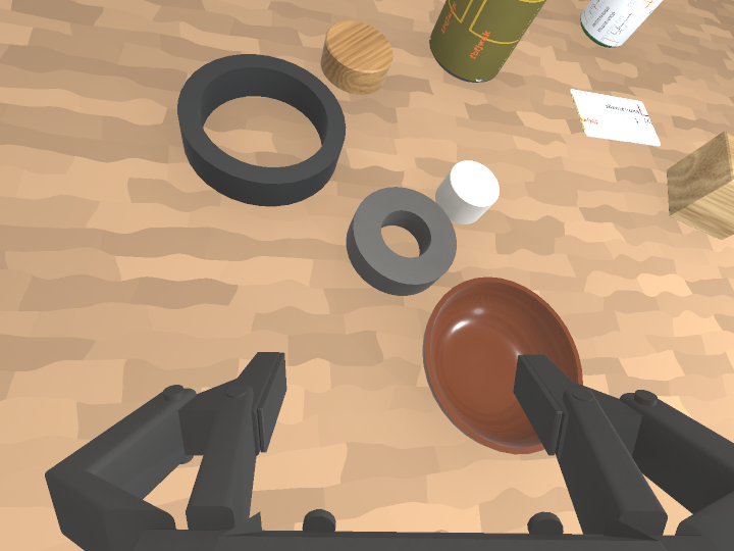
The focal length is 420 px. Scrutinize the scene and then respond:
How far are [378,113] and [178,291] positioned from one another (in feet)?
0.621

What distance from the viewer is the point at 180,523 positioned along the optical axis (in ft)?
0.605

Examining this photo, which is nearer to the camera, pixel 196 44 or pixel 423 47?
pixel 196 44

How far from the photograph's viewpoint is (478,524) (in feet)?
0.714

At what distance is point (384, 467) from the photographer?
8.51 inches

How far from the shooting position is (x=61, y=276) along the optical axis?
210 mm

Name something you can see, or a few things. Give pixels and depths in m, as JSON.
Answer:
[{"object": "card", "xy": [614, 118], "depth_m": 0.386}, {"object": "cylinder", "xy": [467, 192], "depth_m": 0.272}, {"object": "cube", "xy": [704, 188], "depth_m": 0.329}, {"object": "bowl", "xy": [487, 358], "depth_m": 0.252}]

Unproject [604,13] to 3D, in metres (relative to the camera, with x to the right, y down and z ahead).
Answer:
(0.229, -0.253, 0.407)

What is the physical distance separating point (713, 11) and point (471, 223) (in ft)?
1.739

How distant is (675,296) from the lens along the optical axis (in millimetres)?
320

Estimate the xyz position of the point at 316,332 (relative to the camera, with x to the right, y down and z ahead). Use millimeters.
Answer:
(-28, 31, 234)

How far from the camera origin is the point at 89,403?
0.632 feet

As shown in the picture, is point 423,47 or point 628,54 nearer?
point 423,47

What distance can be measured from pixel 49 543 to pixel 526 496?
22.4cm

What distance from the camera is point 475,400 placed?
239 millimetres

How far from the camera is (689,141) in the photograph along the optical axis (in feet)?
1.334

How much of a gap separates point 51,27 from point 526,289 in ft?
1.102

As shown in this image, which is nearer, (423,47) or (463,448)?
(463,448)
